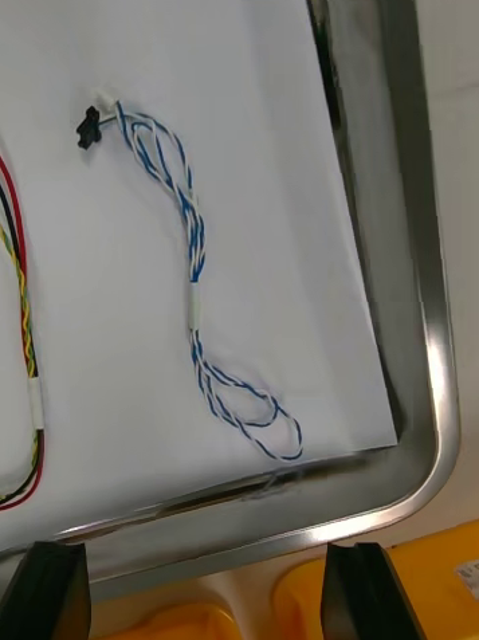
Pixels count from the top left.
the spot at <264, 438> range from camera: 24.4 cm
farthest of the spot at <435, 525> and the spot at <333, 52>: the spot at <435, 525>
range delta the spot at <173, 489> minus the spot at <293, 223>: 3.6 cm
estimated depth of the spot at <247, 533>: 23.4 cm
